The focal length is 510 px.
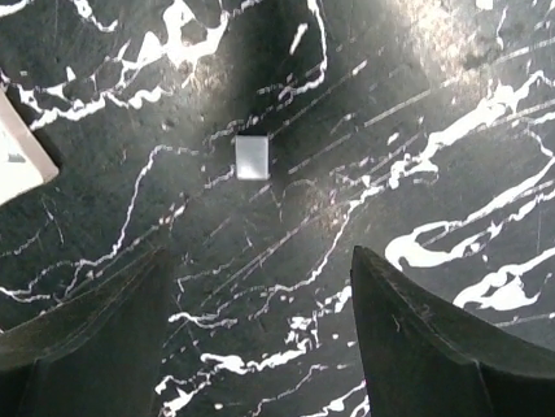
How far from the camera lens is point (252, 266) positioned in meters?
0.223

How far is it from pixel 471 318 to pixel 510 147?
0.394ft

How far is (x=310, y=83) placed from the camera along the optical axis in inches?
7.36

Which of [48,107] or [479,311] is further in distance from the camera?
[479,311]

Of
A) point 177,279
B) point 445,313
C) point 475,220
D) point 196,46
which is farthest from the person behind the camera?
point 177,279

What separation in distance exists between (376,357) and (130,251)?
0.136 m

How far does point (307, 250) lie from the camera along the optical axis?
0.716ft

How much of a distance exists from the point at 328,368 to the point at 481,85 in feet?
0.475

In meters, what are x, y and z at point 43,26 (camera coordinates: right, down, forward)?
(-0.086, -0.067, 0.182)

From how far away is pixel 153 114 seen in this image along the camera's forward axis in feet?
0.639

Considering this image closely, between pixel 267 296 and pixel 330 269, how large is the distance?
0.031m

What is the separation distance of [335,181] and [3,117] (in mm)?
130

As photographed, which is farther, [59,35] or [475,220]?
[475,220]

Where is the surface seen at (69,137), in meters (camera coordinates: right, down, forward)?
(-0.083, -0.029, 0.201)

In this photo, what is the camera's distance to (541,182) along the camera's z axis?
19.9 centimetres

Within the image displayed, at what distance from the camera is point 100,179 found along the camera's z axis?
0.208 m

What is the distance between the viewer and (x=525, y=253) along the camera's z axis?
21.4 centimetres

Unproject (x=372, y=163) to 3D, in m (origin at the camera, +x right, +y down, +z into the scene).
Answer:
(0.037, -0.018, 0.199)

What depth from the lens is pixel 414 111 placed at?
190mm

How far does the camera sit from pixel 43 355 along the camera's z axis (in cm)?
7.2

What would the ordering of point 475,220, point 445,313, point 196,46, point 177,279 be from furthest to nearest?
1. point 177,279
2. point 475,220
3. point 196,46
4. point 445,313

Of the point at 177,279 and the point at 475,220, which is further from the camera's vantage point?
the point at 177,279

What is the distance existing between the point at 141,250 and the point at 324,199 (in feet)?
0.272
